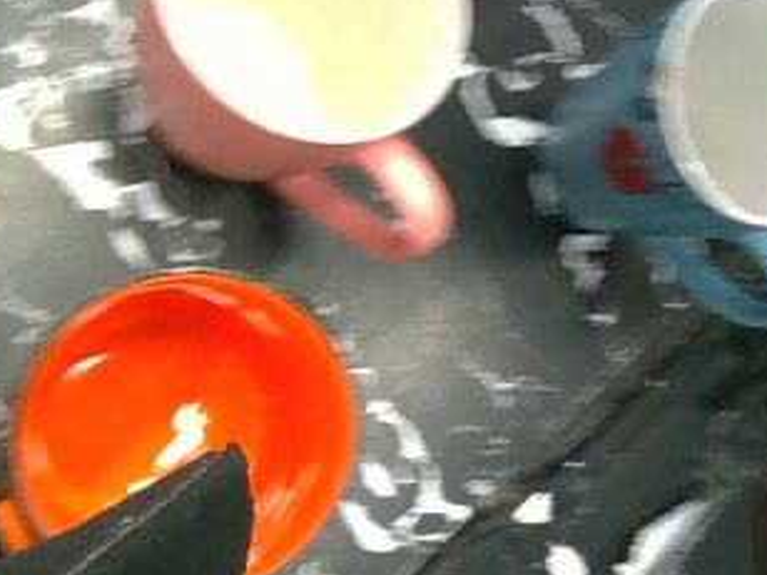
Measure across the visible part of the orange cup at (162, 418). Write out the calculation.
Physical size ≈ 8.5 cm
Endpoints: (17, 401), (353, 442)
Apparent size = √((353 − 17)² + (442 − 401)²) = 338 px
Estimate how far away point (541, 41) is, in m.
0.406
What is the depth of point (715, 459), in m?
0.443
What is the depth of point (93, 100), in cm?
32.0
